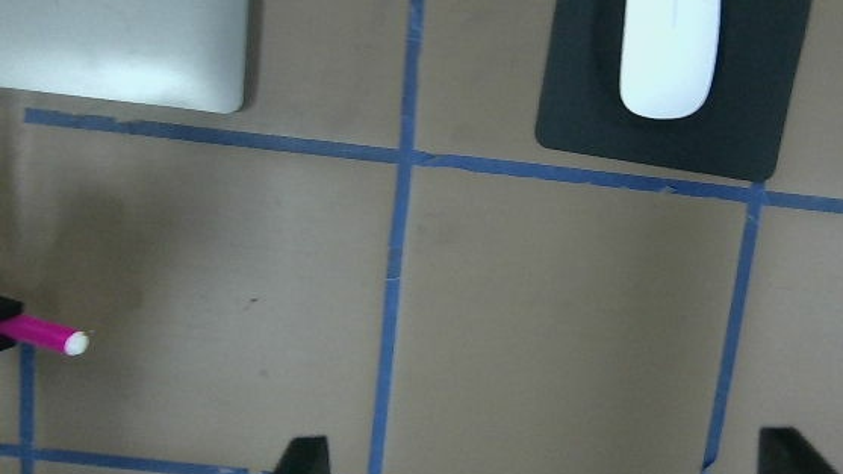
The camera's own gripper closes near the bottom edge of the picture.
the white mouse located at (671, 31) lateral side vs the fingertips = right
